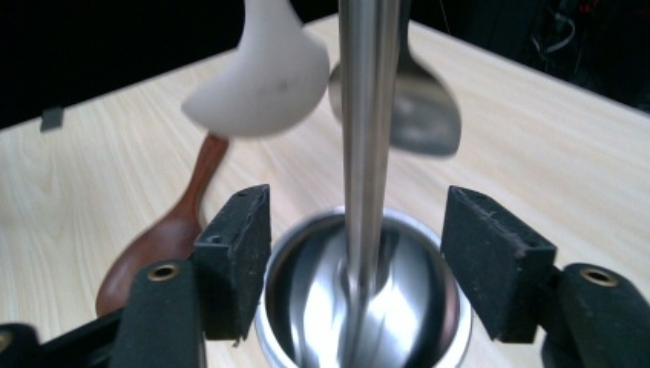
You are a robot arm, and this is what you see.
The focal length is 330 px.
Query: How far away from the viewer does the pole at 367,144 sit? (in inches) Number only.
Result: 5.3
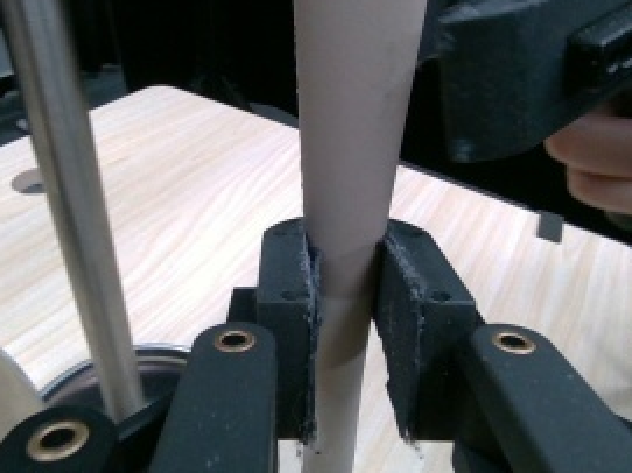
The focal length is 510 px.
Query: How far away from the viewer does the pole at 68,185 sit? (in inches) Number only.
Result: 6.3
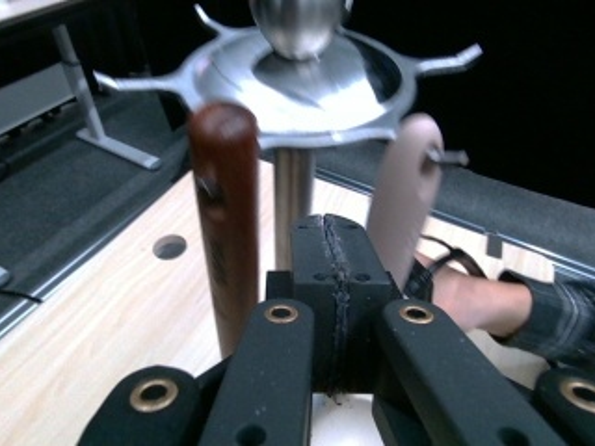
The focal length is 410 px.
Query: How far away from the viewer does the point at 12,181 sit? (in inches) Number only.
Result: 67.1
